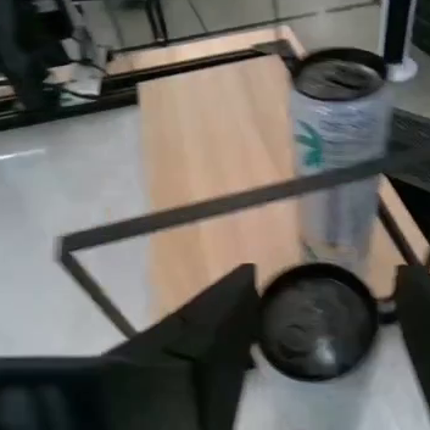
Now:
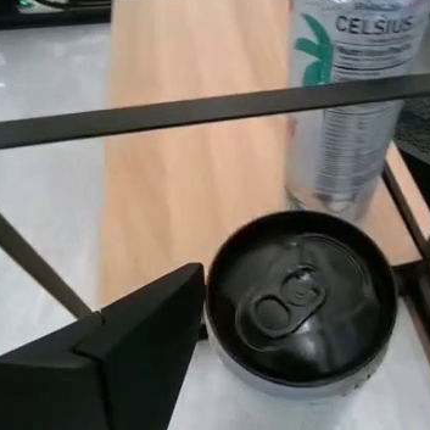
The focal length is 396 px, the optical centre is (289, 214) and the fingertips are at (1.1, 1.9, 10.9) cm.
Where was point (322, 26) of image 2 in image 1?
[313, 128]
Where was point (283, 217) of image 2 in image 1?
[299, 270]
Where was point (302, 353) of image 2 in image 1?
[317, 361]
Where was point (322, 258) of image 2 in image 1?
[329, 296]
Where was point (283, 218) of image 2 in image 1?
[299, 271]
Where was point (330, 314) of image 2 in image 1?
[335, 334]
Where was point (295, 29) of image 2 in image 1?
[294, 128]
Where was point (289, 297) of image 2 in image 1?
[306, 325]
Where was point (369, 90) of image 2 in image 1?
[349, 175]
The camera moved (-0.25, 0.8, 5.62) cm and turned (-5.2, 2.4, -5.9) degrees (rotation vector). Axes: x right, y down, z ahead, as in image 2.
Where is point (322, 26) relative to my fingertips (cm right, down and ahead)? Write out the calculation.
In image 1: (313, 128)
Lens distortion: small
With the camera's turn undone = (313, 128) rotated by (5.2, -2.4, 5.9) degrees = (308, 92)
Parallax in y = 92 - 26 = 66 px
Pixels from centre = 92 - 214 = -122 px
Depth = (focal length · move down - pixels from centre · move ahead) / parallax = (396 · 0.8 - (-122) · 5.62) / 66 = (316.8 - (-685.64)) / 66 = 1002.44 / 66 = 15.2 cm
Right of the camera = (x - centre x) · depth / focal length = (322 - 289) · 15.2 / 396 = 1.3 cm
Down from the camera = (y - centre y) · depth / focal length = (26 - 214) · 15.2 / 396 = -7.2 cm
Offset = (right, down, depth) - fingertips = (1.3, -7.2, 15.2) - (1.1, 1.9, 10.9) = (0.2, -9.1, 4.3) cm
Between the fingers? no
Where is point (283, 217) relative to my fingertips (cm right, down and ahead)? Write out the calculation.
In image 1: (299, 270)
Lens distortion: small
With the camera's turn undone = (299, 270) rotated by (5.2, -2.4, 5.9) degrees = (278, 234)
Parallax in y = 234 - 217 = 17 px
Pixels from centre = 234 - 214 = 20 px
Depth = (focal length · move down - pixels from centre · move ahead) / parallax = (396 · 0.8 - 20 · 5.62) / 17 = (316.8 - 112.4) / 17 = 204.4 / 17 = 12.0 cm
Right of the camera = (x - centre x) · depth / focal length = (283 - 289) · 12.0 / 396 = -0.2 cm
Down from the camera = (y - centre y) · depth / focal length = (217 - 214) · 12.0 / 396 = 0.1 cm
Offset = (right, down, depth) - fingertips = (-0.2, 0.1, 12.0) - (1.1, 1.9, 10.9) = (-1.3, -1.8, 1.1) cm
Between the fingers? no
